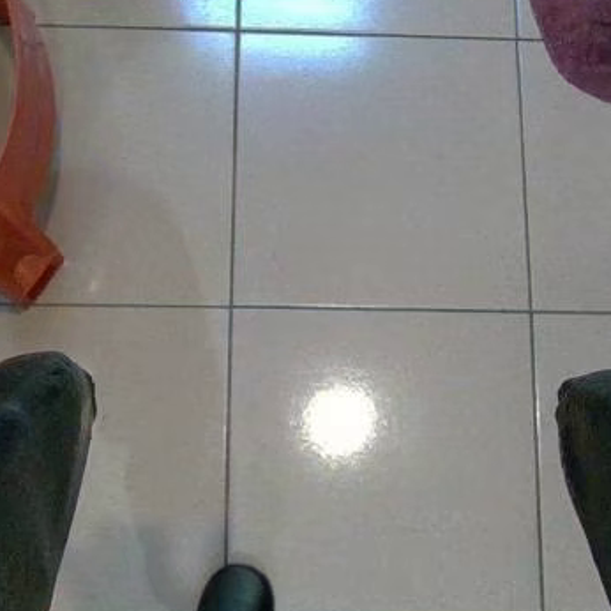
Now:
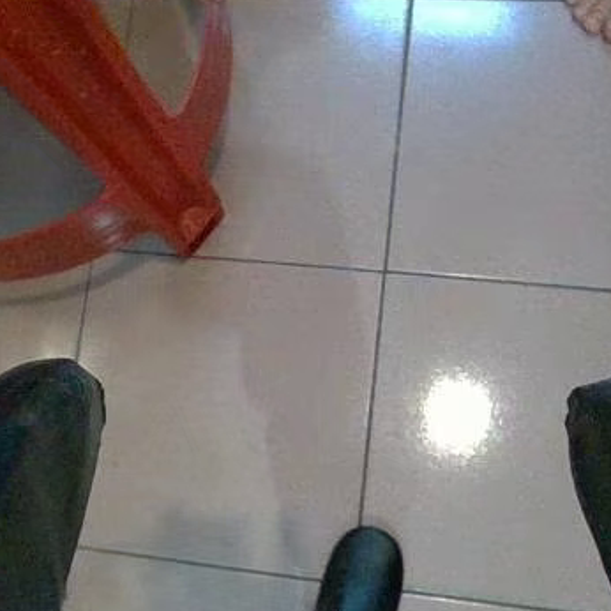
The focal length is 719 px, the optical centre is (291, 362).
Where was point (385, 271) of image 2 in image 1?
[232, 305]
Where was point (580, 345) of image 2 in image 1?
[424, 363]
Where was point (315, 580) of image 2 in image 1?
out of view
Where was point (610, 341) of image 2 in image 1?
[452, 358]
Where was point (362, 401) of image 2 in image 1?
[220, 438]
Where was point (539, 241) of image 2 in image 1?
[379, 265]
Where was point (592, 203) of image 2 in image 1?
[425, 227]
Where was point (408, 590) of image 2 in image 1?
out of view
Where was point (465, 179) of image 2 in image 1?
[304, 209]
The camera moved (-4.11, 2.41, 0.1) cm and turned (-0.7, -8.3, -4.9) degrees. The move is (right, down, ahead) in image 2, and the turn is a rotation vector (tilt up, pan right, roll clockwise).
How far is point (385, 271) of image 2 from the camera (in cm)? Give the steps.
Match in image 1: (232, 305)
Lens distortion: small
Without the rotation = (232, 305) rotated by (0.7, 8.3, 4.9) degrees = (342, 296)
Parallax in x = 342 − 385 = -43 px
Pixels from centre = 342 − 291 = 51 px
Depth = (focal length × move right − pixels from centre × move ahead) ÷ parallax = (719 × (-4.11) − 51 × 0.1) ÷ (-43) = (-2955.09 − 5.1) ÷ (-43) = -2960.19 ÷ (-43) = 68.8 cm
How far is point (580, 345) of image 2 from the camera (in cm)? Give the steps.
Match in image 1: (424, 363)
Lens distortion: small
Without the rotation = (424, 363) rotated by (0.7, 8.3, 4.9) degrees = (535, 370)
Parallax in x = 535 − 580 = -45 px
Pixels from centre = 535 − 291 = 244 px
Depth = (focal length × move right − pixels from centre × move ahead) ÷ parallax = (719 × (-4.11) − 244 × 0.1) ÷ (-45) = (-2955.09 − 24.4) ÷ (-45) = -2979.49 ÷ (-45) = 66.2 cm
